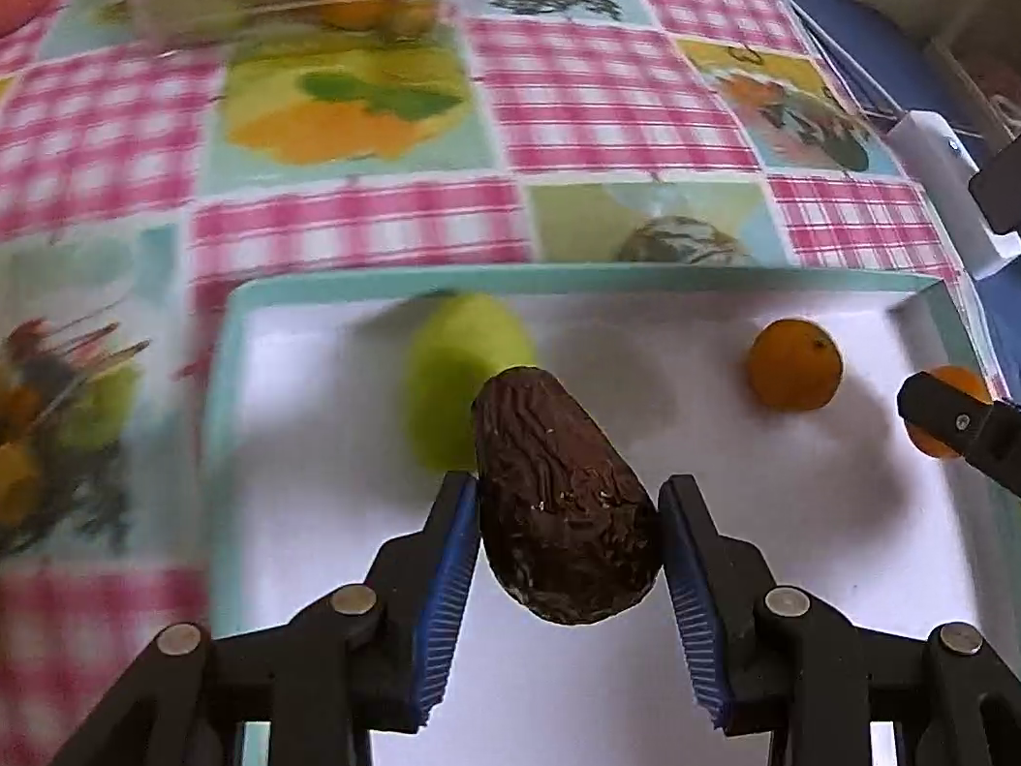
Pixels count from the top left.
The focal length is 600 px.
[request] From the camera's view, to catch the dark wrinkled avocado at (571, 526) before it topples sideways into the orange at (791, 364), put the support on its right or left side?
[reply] right
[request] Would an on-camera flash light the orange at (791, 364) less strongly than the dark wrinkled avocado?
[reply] yes
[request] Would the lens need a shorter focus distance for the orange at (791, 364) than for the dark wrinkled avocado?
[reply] no
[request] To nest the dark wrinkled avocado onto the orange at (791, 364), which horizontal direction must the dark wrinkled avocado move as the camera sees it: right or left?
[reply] right
